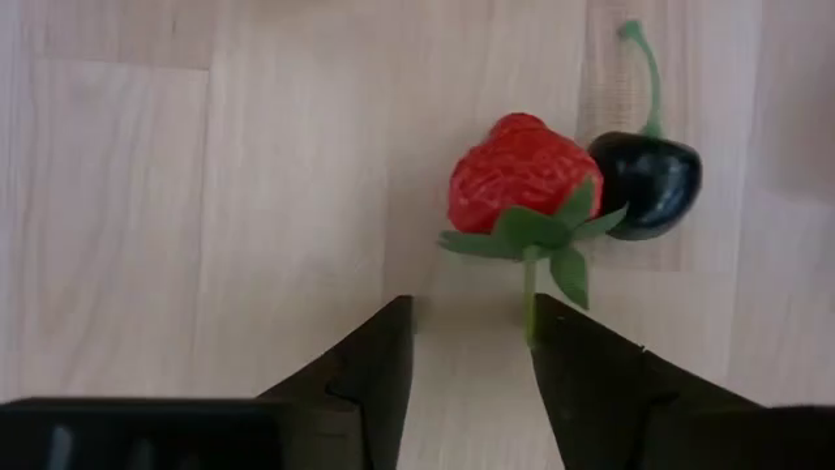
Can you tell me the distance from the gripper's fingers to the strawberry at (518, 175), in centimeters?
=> The gap is 4.2 centimeters.
